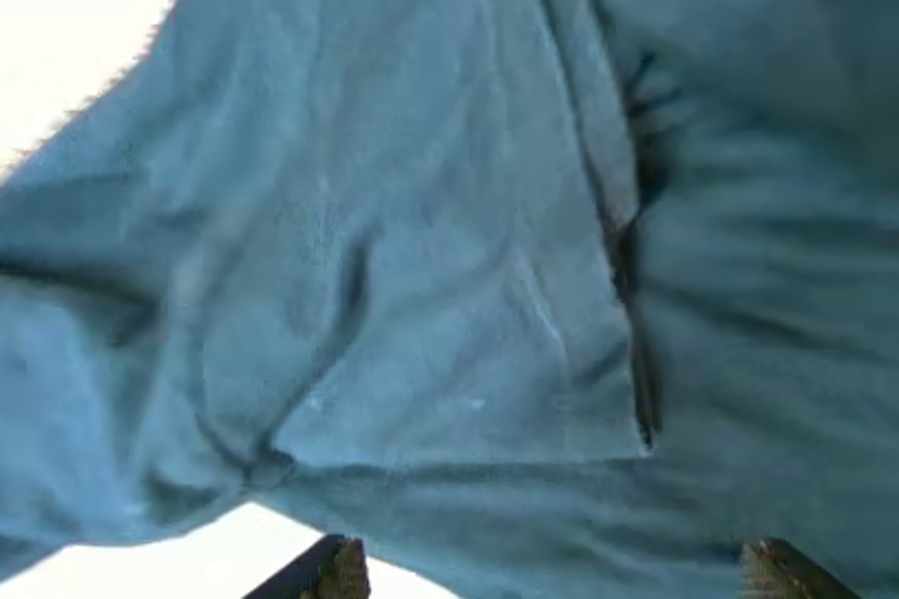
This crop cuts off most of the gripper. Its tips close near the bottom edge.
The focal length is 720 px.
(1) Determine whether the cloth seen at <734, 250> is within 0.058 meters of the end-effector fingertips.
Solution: nope
